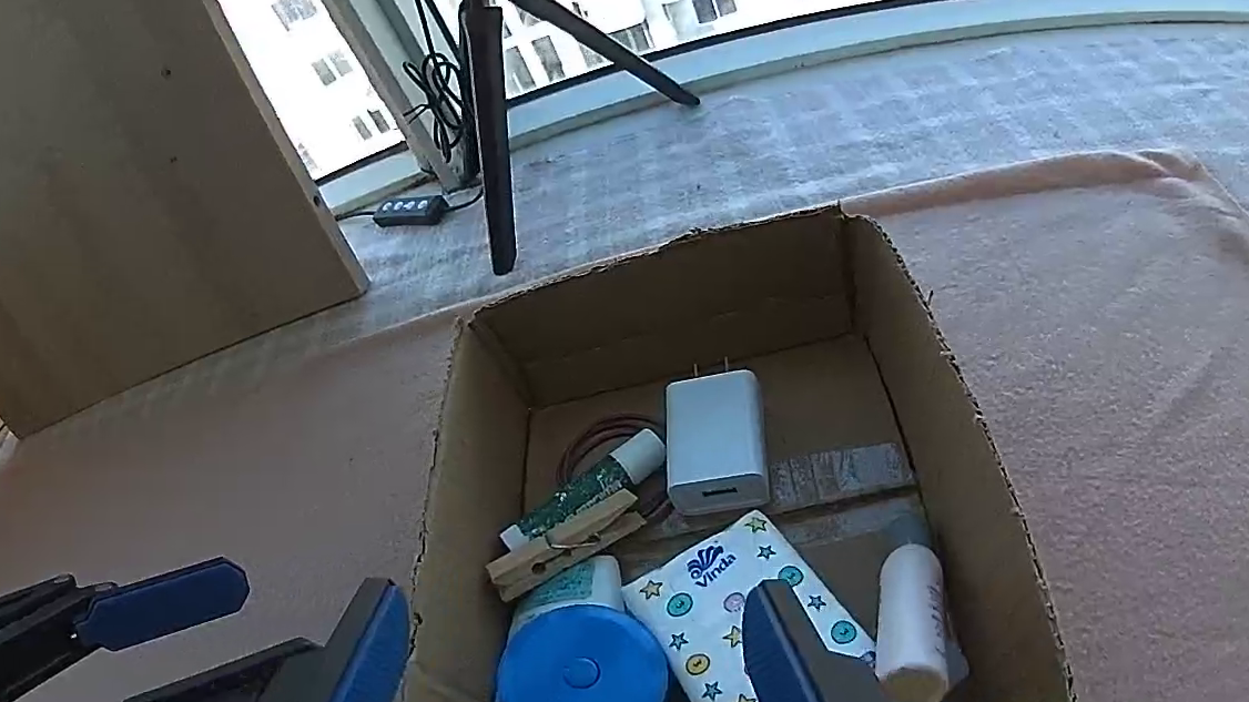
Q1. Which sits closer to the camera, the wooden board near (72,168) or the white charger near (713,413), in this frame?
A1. white charger

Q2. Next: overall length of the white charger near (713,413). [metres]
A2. 0.051

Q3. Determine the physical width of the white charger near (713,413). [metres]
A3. 0.035

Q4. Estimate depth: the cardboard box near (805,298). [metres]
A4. 0.265

